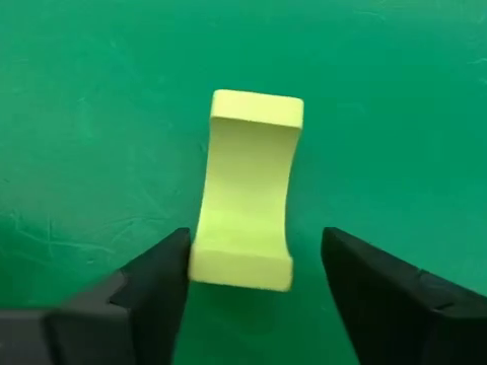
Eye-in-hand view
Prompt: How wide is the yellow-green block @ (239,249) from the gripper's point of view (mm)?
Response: Around 28 millimetres

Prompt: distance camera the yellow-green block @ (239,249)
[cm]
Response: Around 9.5 centimetres

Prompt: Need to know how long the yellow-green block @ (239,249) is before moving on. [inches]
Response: Around 2.3 inches

